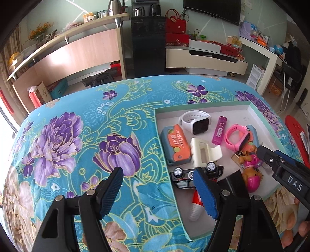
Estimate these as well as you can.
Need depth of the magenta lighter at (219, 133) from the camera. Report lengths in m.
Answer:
about 0.213 m
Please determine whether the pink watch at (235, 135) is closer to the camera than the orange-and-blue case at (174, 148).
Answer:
no
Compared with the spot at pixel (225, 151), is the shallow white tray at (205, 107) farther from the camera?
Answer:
yes
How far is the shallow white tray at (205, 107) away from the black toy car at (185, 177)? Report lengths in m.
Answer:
about 0.176 m
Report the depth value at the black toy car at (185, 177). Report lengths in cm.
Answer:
about 14.3 cm
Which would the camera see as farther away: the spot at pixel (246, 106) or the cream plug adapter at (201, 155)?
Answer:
the spot at pixel (246, 106)
